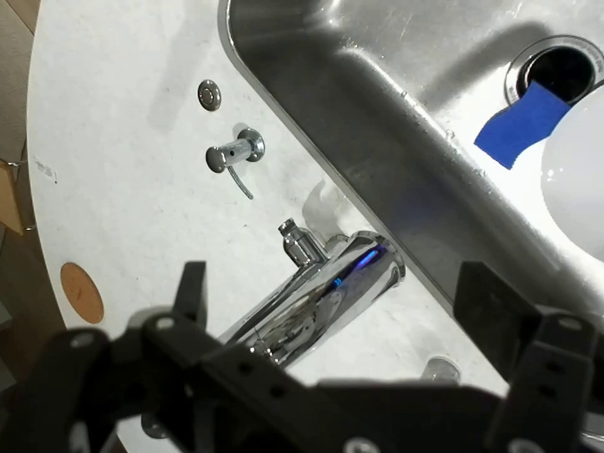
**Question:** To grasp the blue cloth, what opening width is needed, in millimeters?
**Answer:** 62

